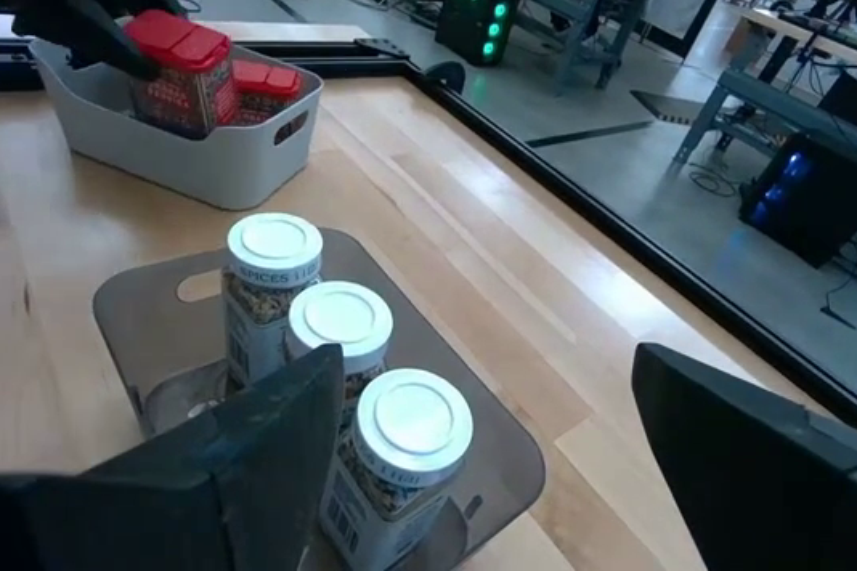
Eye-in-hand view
Which appears later when sweeping across the photo from left to right, the white lid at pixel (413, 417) or the white-lidded jar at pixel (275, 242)?
A) the white lid B) the white-lidded jar
A
If the photo were rotated 90 degrees counterclockwise, would the white-lidded jar appear below or above the white lid?
A) above B) below
B
Which of the white-lidded jar or the white lid would a wiper moving downward from the image's top border reach sooner?
A) the white lid B) the white-lidded jar
B
